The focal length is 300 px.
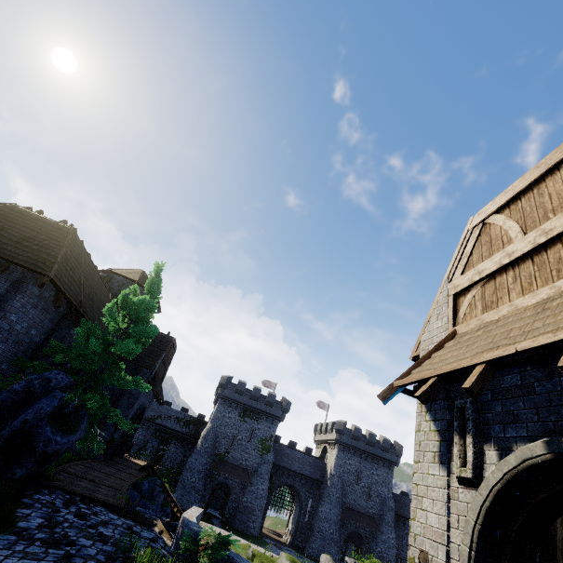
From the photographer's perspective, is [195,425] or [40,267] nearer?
[40,267]

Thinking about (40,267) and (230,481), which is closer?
(40,267)

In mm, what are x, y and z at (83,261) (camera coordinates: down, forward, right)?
(-992, 15137, -10116)

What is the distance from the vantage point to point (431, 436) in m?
5.76

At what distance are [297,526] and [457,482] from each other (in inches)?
1968

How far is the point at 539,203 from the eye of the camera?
563 cm

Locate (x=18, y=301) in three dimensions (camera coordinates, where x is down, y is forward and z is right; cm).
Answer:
(71, 1079, -957)

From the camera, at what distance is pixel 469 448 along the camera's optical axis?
4.78 metres

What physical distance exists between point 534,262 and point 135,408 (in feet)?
78.5

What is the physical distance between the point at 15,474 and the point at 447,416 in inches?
465

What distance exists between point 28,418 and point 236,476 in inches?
1541

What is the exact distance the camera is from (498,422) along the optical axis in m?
4.62

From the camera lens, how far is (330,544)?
3978cm

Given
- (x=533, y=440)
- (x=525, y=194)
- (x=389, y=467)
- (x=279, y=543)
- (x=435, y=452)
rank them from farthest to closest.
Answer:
(x=389, y=467) > (x=279, y=543) > (x=525, y=194) > (x=435, y=452) > (x=533, y=440)

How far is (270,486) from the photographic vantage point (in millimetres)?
44854

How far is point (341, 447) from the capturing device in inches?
1844

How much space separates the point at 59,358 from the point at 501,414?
45.2 ft

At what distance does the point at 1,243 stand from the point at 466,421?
15817mm

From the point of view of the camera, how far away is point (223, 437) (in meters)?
43.4

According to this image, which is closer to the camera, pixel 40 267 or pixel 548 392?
pixel 548 392

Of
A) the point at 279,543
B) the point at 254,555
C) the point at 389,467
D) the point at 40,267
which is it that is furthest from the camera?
the point at 389,467

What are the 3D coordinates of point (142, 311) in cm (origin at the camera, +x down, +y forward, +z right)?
(143, 1425, -666)

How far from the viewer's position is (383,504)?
146 ft
